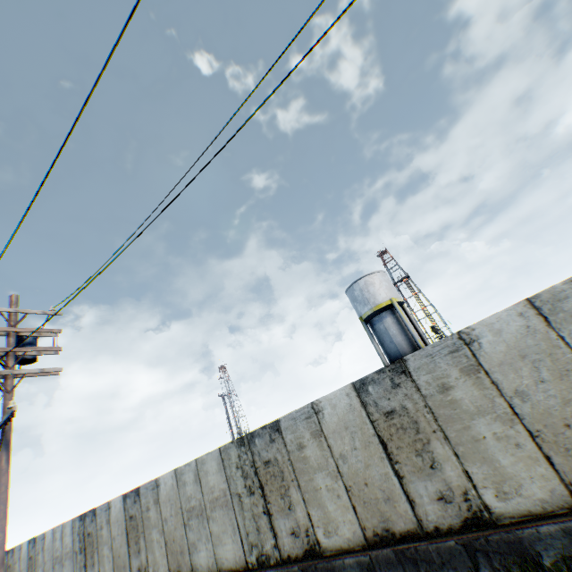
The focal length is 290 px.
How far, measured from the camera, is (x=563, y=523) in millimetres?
4262

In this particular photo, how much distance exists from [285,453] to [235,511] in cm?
250

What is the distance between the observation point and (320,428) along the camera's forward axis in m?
6.82

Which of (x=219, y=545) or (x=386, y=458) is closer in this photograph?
(x=386, y=458)

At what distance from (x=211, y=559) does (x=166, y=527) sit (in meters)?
2.27

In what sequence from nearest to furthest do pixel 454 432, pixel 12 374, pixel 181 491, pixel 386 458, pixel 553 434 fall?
pixel 553 434 → pixel 454 432 → pixel 386 458 → pixel 12 374 → pixel 181 491

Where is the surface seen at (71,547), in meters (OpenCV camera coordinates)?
(-9.72, 11.87, 12.98)

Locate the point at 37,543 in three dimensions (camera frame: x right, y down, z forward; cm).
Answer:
(-1318, 1371, 1520)

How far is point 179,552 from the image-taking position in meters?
8.93

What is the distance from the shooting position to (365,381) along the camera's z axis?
6.37m

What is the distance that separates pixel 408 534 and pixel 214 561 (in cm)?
590

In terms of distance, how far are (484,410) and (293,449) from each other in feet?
14.3

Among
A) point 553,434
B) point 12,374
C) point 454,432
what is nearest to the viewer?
point 553,434

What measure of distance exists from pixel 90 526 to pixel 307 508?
38.5 ft

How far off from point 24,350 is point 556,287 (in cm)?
1260

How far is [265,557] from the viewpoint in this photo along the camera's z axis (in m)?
7.12

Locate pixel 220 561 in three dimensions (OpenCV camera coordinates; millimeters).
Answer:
(-1822, 7648, 7934)

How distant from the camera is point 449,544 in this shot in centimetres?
502

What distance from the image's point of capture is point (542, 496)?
446 centimetres

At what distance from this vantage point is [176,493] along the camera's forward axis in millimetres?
9438

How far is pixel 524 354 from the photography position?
486cm

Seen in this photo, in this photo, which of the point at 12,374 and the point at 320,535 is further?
the point at 12,374

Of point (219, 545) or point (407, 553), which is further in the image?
point (219, 545)
